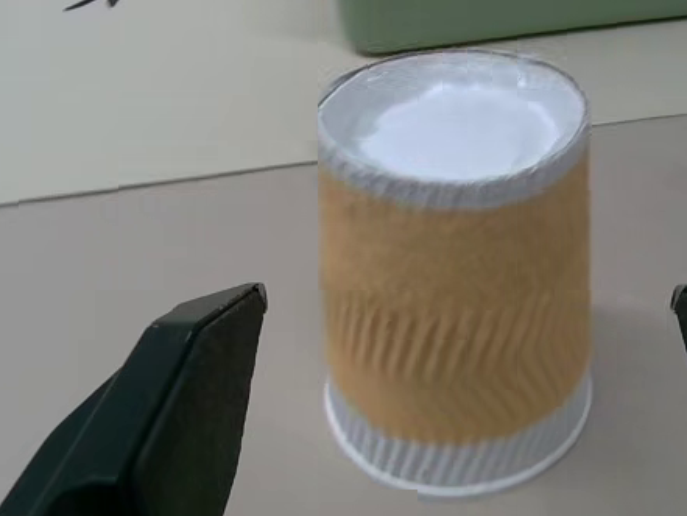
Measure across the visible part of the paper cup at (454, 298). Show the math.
Actual size ≈ 10.1 cm
Endpoints: (452, 52), (457, 494)
Apparent size = √((457 − 452)² + (494 − 52)²) = 442 px
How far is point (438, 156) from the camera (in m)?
0.111
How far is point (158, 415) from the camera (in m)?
0.063
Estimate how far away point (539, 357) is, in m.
0.130
